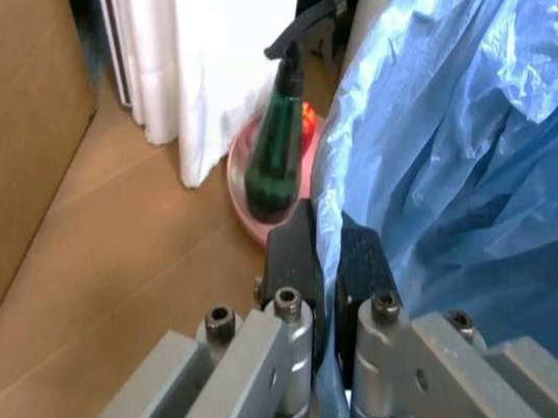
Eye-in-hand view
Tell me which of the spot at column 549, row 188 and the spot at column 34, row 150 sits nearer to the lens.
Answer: The spot at column 549, row 188
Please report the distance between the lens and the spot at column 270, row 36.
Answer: About 17.8 inches
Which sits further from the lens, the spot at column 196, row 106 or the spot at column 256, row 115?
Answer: The spot at column 256, row 115
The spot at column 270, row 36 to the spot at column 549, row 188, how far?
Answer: About 13.7 inches
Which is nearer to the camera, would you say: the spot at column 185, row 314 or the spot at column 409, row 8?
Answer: The spot at column 409, row 8
